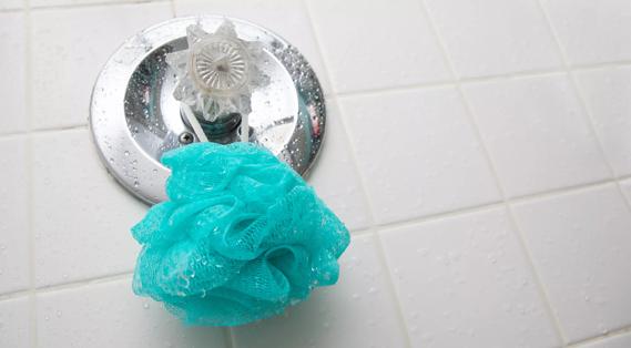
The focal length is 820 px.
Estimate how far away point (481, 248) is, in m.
0.61
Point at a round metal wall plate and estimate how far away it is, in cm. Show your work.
Position in the image: (156, 111)
Opposite edges: (90, 113), (321, 93)
Apparent size = √((321 - 90)² + (113 - 93)²) = 232 px
Real size ≈ 17.1 cm
Depth = focal length · real size / apparent size = 820 · 17.1 / 232 = 60.4 cm
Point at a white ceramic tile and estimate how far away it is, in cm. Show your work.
Position in the image: (417, 153)
Opposite edges: (343, 99), (484, 203)
Apparent size = √((484 - 343)² + (203 - 99)²) = 175 px
Real size ≈ 13.4 cm
Depth = focal length · real size / apparent size = 820 · 13.4 / 175 = 62.8 cm
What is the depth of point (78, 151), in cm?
58.5
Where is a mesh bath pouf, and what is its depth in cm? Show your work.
Position in the image: (234, 236)
Opposite edges: (141, 243), (345, 229)
Apparent size = √((345 - 141)² + (243 - 229)²) = 204 px
Real size ≈ 12.2 cm
Depth = focal length · real size / apparent size = 820 · 12.2 / 204 = 49.0 cm
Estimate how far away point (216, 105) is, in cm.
55.3
